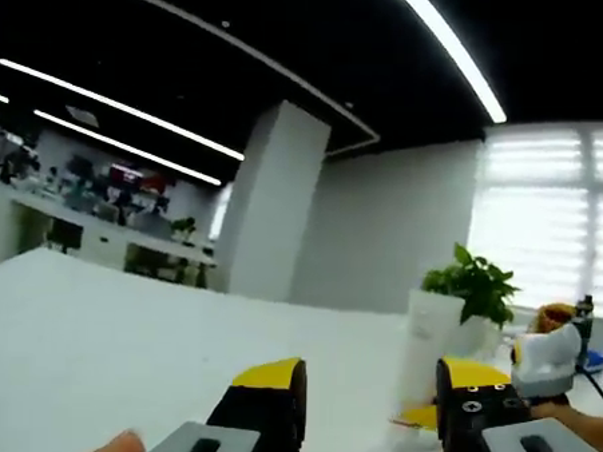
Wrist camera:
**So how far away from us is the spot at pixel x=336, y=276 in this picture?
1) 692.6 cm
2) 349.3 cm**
2) 349.3 cm

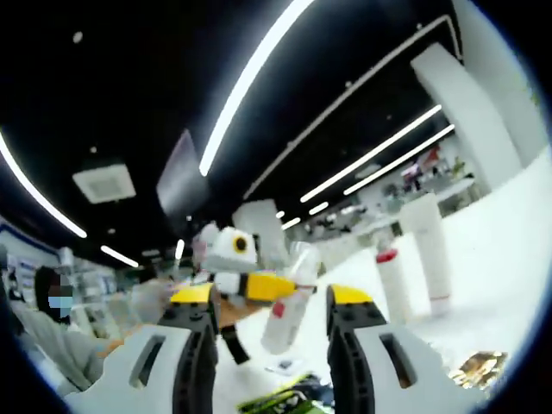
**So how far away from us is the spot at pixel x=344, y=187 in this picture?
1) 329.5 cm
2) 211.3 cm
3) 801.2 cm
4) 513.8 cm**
4) 513.8 cm

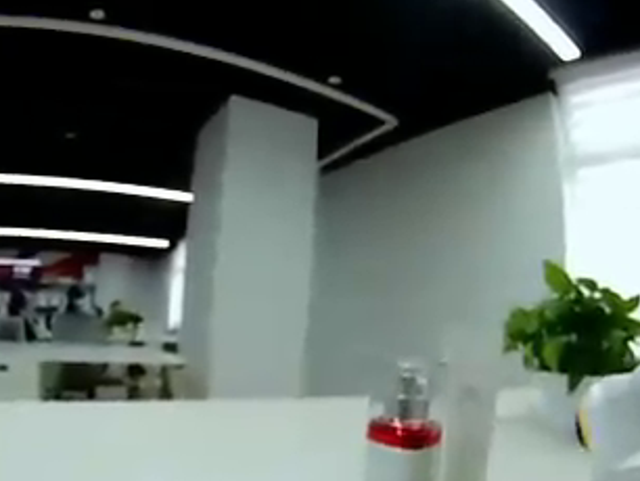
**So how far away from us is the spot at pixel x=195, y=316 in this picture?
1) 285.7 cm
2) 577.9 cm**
1) 285.7 cm

